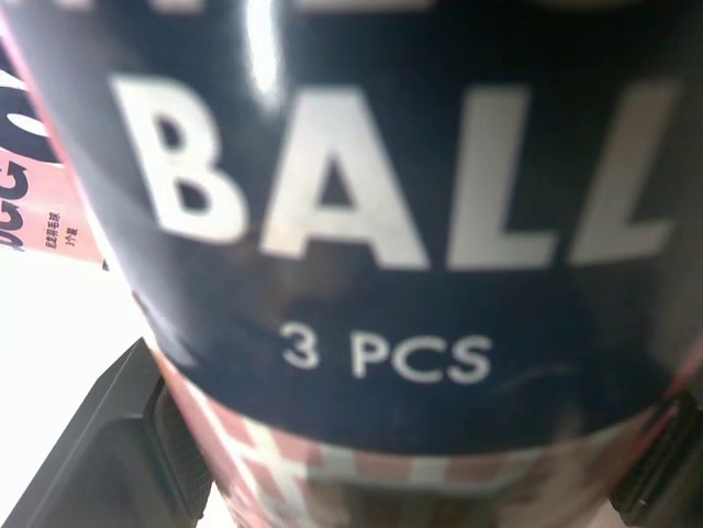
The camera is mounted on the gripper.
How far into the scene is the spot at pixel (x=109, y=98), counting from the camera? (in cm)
4.8 cm.

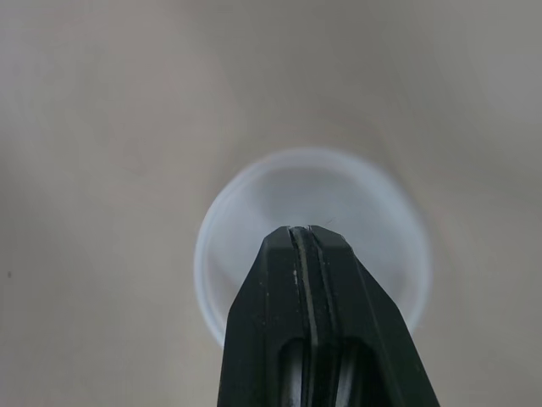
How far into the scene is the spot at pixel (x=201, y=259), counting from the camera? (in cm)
11.3 cm.

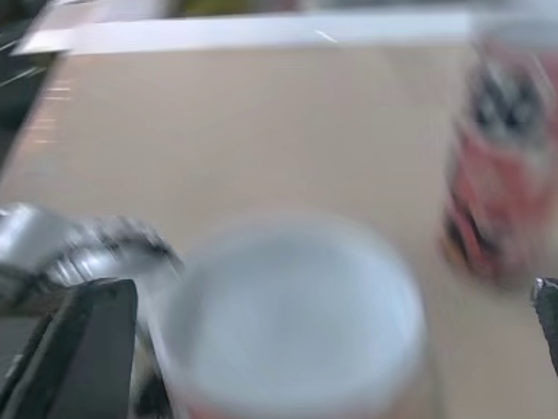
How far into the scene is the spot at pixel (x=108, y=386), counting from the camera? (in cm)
8.3 cm.

